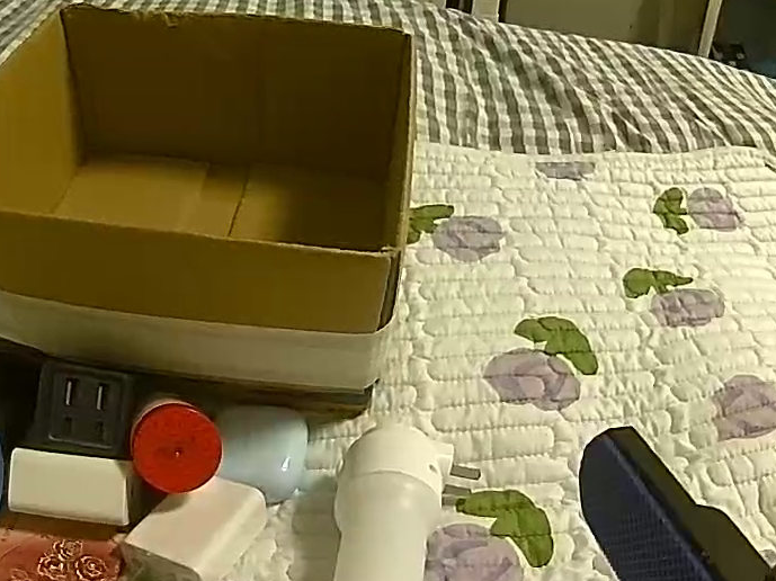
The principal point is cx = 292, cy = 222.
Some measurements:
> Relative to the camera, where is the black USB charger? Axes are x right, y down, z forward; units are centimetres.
(-9.1, 7.5, 27.6)
